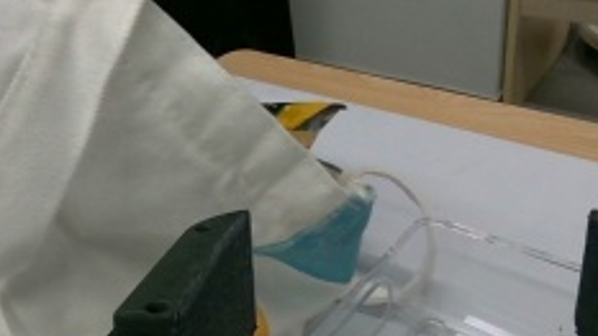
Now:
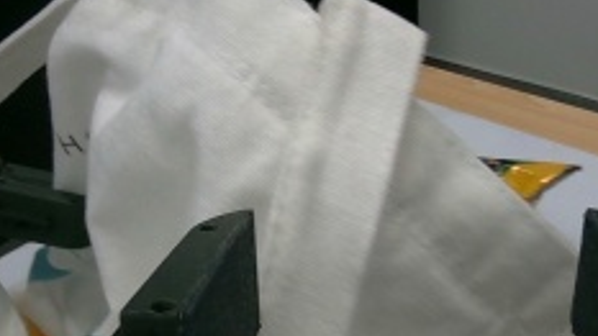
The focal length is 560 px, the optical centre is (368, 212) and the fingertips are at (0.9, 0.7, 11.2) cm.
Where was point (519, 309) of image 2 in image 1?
[240, 163]
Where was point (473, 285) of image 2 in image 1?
[201, 142]
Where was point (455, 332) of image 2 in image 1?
[189, 178]
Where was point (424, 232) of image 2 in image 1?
[162, 97]
